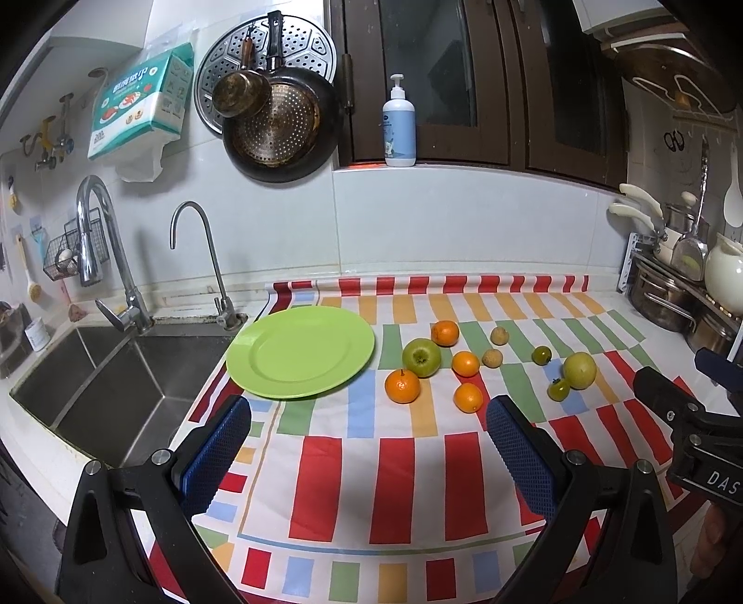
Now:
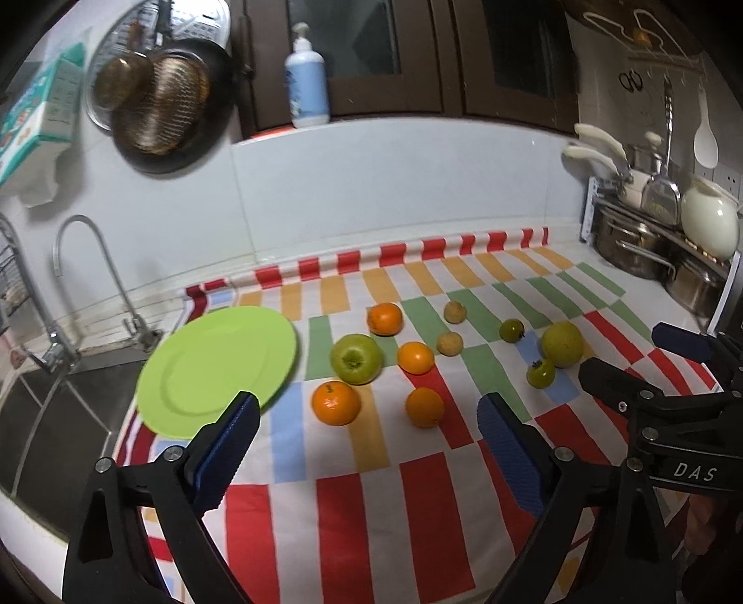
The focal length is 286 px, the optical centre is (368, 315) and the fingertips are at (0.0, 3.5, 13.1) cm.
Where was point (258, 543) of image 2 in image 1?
[327, 479]
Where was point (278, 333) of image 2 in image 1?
[358, 331]
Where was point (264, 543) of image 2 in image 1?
[332, 479]
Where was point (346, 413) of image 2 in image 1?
[411, 394]
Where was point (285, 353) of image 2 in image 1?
[365, 347]
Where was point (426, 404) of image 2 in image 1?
[469, 396]
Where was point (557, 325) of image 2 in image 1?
[577, 354]
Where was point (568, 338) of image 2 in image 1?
[584, 365]
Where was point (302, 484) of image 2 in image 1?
[369, 440]
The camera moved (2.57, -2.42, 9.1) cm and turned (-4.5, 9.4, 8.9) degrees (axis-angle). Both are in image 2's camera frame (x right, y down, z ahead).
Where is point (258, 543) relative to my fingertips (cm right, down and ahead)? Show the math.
Same point in image 1: (327, 479)
Lens distortion: too large to triangulate
Depth ≈ 14.9 cm
Right of the camera ≈ -8.1 cm
Down from the camera ≈ 16.8 cm
Offset = (right, down, depth) - fingertips = (-8.1, 16.8, 14.9) - (0.0, 3.5, 13.1) = (-8.1, 13.3, 1.8) cm
Between the fingers? no
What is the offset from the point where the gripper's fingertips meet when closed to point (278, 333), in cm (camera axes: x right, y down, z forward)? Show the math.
Same point in image 1: (358, 331)
Lens distortion: too large to triangulate
Depth ≈ 33.4 cm
Right of the camera ≈ -10.9 cm
Down from the camera ≈ 2.1 cm
Offset = (right, down, depth) - fingertips = (-10.9, 2.1, 33.4) - (0.0, 3.5, 13.1) = (-10.9, -1.4, 20.3) cm
Between the fingers? no
